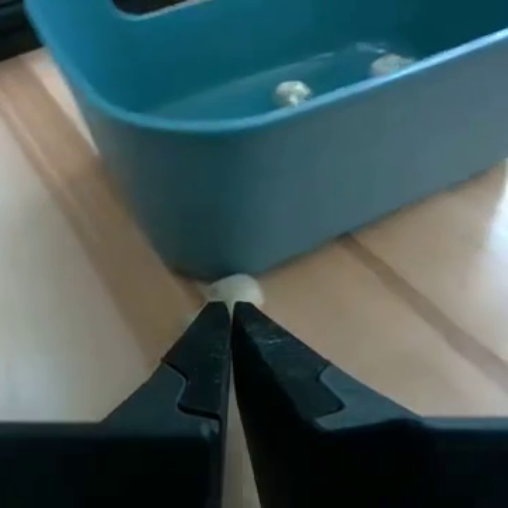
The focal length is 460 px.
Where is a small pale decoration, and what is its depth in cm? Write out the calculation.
Pixel: (237, 288)
Endpoints: (206, 300), (260, 287)
Apparent span = √((260 - 206)² + (300 - 287)²) = 56 px
Physical span ≈ 1.5 cm
Depth = focal length × physical span / apparent span = 460 × 1.5 / 56 = 12.3 cm
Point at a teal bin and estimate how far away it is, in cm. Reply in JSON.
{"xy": [312, 155], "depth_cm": 9.3}
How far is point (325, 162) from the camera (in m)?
0.098
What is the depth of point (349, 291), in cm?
12.6
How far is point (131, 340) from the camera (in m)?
0.121
